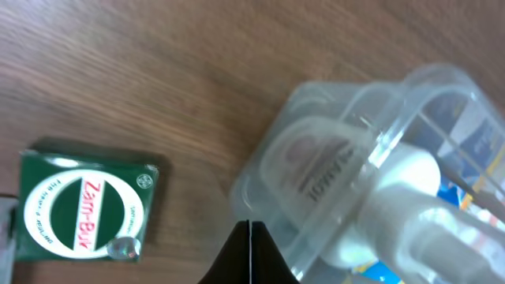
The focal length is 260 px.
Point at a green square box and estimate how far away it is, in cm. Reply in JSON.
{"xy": [87, 192], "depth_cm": 13.3}
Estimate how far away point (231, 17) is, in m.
0.155
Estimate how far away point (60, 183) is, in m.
0.129
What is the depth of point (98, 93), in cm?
14.5
